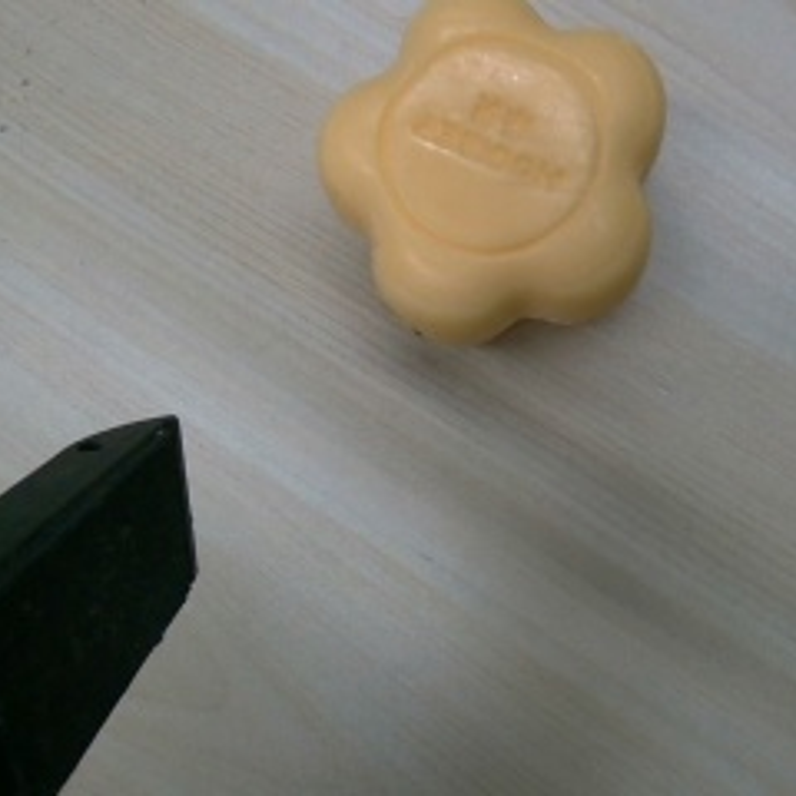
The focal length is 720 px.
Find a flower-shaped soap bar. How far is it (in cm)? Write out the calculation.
Pixel: (489, 147)
Edge pixels: (323, 170), (645, 170)
Apparent span = 645 - 323 = 322 px
Real span ≈ 5.8 cm
Distance = focal length × real span / apparent span = 720 × 5.8 / 322 = 13.0 cm
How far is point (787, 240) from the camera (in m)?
0.15
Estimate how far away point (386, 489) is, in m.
0.16
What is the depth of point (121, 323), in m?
0.17
